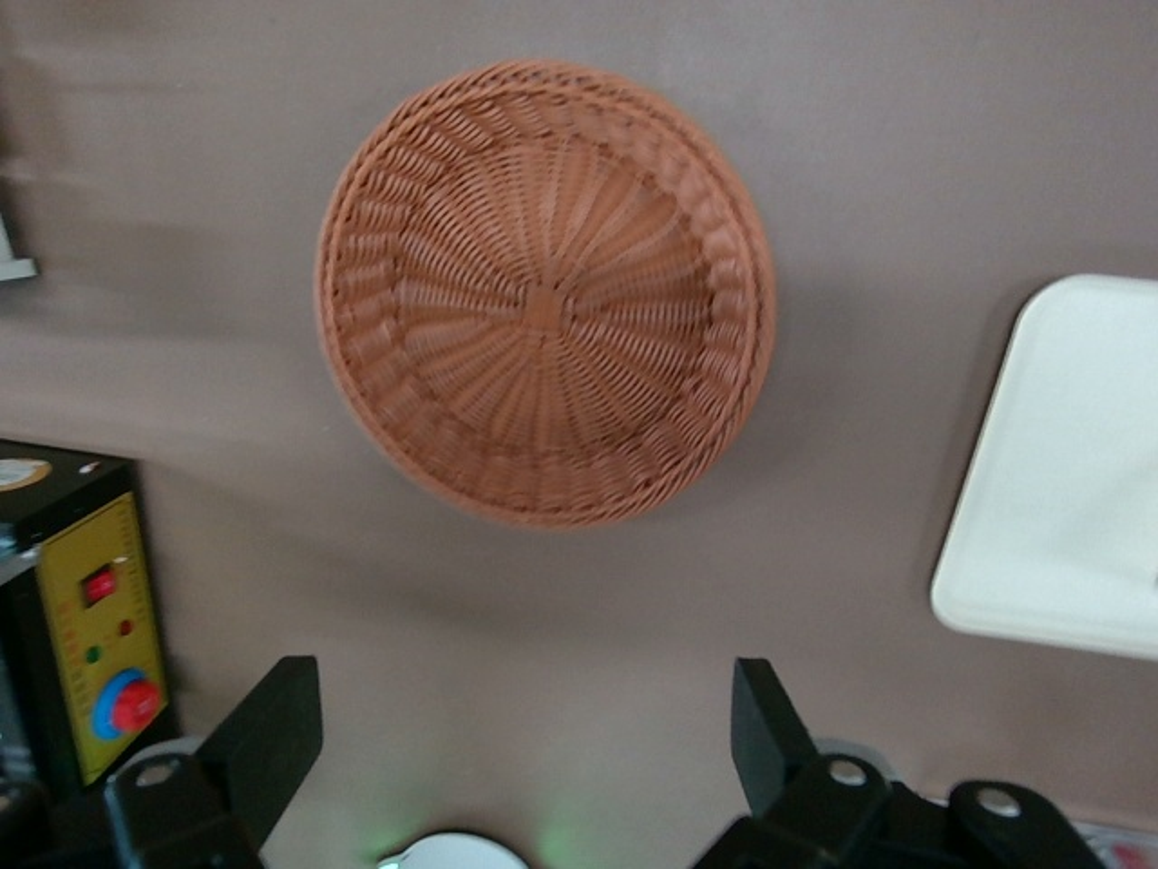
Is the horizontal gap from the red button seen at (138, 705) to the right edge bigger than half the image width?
Yes.
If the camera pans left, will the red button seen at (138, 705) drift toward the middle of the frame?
Yes.
